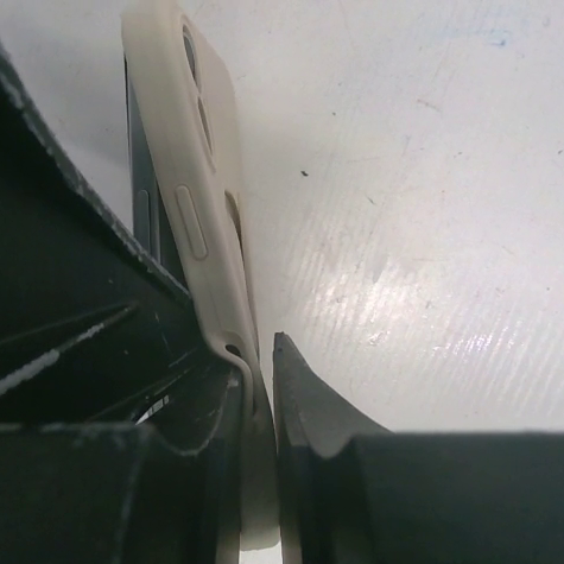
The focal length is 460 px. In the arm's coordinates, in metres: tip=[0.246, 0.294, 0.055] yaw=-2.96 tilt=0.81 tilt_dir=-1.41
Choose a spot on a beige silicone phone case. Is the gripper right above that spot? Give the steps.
Beige silicone phone case: at (181, 80)
Going straight down, the gripper lands at: (259, 327)
Offset right in the image: about -0.020 m
Offset up in the image: about 0.074 m
Image right, in the arm's axes = (cos(yaw), sin(yaw)) = (cos(-2.96), sin(-2.96)) = (-0.984, -0.181)
Image up, in the arm's axes = (-sin(yaw), cos(yaw)) = (0.181, -0.984)
Move = offset right * image right + offset up * image up = -0.020 * (-0.984, -0.181) + 0.074 * (0.181, -0.984) = (0.033, -0.069) m
Goal = tip + move = (0.246, 0.294) + (0.033, -0.069) = (0.279, 0.225) m
Distance to move = sqrt(0.033^2 + (-0.069)^2) = 0.076 m
Lined up (within 0.02 m)? 0.076 >= 0.02, so no
